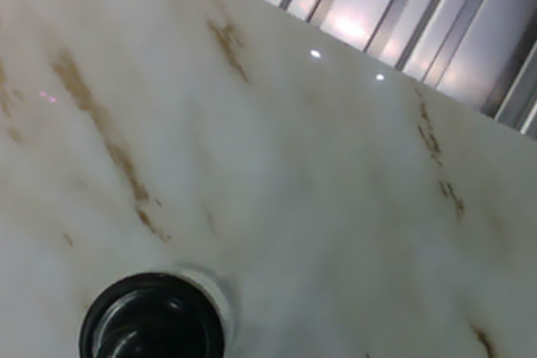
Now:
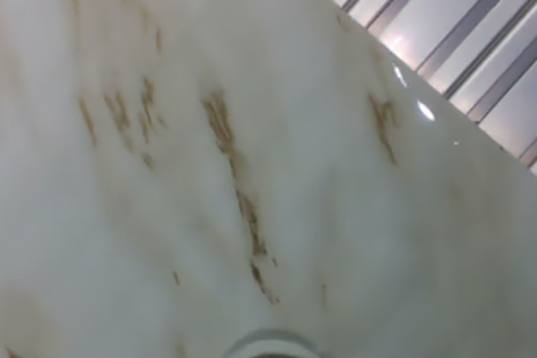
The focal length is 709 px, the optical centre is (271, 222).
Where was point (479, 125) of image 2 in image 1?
[320, 27]
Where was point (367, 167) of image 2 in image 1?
[223, 92]
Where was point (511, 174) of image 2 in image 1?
[359, 67]
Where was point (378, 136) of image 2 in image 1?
[227, 60]
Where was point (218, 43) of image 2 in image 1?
[54, 8]
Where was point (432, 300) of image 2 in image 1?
[313, 202]
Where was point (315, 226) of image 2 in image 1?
[187, 159]
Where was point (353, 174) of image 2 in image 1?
[211, 101]
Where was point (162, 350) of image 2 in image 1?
[71, 310]
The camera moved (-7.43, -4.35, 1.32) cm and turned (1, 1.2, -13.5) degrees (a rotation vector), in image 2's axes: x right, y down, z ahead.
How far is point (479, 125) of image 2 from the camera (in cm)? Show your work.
Match in image 1: (320, 27)
Lens distortion: small
With the camera's turn undone = (320, 27) rotated by (-1, -1.2, 13.5) degrees = (347, 55)
Shift in x = 347 - 479 = -132 px
Pixels from centre = 347 - 271 = 76 px
Depth = (focal length × move right - pixels from centre × move ahead) / shift = (709 × (-7.43) - 76 × 1.32) / (-132) = (-5267.87 - 100.32) / (-132) = -5368.19 / (-132) = 40.7 cm
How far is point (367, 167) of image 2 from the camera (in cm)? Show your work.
Match in image 1: (223, 92)
Lens distortion: small
With the camera's turn undone = (223, 92) rotated by (-1, -1.2, 13.5) degrees = (239, 95)
Shift in x = 239 - 367 = -128 px
Pixels from centre = 239 - 271 = -32 px
Depth = (focal length × move right - pixels from centre × move ahead) / shift = (709 × (-7.43) - (-32) × 1.32) / (-128) = (-5267.87 - (-42.24)) / (-128) = -5225.63 / (-128) = 40.8 cm
